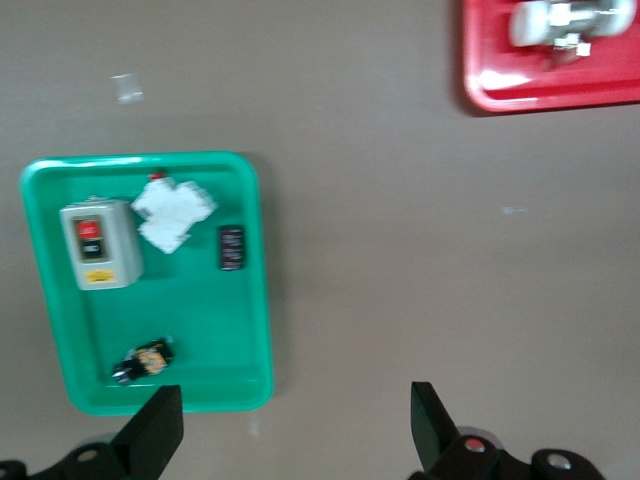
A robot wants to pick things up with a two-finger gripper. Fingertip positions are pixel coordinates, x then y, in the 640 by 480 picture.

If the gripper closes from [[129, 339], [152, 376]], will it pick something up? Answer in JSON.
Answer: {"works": true}

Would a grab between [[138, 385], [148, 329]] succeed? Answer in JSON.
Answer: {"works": true}

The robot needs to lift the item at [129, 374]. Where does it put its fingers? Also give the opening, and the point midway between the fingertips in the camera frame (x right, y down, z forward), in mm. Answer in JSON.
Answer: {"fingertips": [[139, 332], [149, 381]], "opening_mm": 74, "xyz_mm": [-236, 149, 508]}

